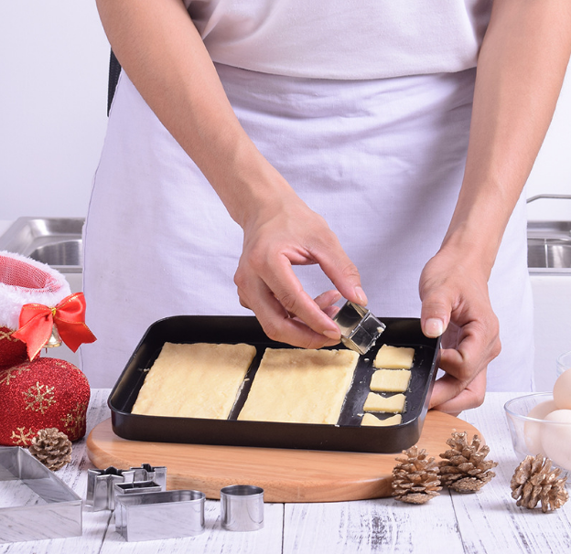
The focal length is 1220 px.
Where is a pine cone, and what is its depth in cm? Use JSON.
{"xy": [466, 464], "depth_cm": 103.6}
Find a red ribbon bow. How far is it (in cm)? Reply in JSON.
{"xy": [51, 316], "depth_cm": 113.9}
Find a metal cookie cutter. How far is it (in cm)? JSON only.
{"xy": [160, 515], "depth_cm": 96.5}
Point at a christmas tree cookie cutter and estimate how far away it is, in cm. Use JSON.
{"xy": [119, 477], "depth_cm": 101.0}
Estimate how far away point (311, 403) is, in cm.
114.8
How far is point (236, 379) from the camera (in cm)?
120.9
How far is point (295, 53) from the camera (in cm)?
142.1
